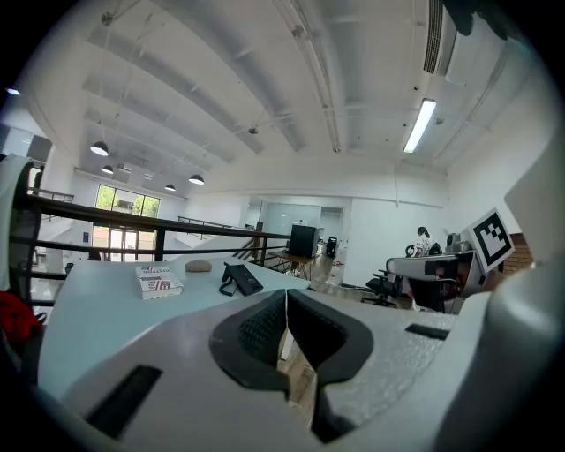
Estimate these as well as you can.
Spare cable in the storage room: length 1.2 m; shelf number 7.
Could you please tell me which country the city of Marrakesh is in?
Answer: Marrakesh is in Morocco.
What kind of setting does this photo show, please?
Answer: A bright, high-ceilinged indoor workspace
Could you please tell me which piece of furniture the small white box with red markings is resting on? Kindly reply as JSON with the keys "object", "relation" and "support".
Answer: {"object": "small white box with red markings", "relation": "on", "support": "table"}
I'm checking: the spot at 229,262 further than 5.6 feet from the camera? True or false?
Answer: false
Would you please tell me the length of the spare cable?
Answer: 1.2 m
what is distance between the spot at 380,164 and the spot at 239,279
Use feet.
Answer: 13.0 feet
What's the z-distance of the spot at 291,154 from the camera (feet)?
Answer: 13.1 feet
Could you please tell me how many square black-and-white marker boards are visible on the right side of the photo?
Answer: There is one black-and-white marker board visible.
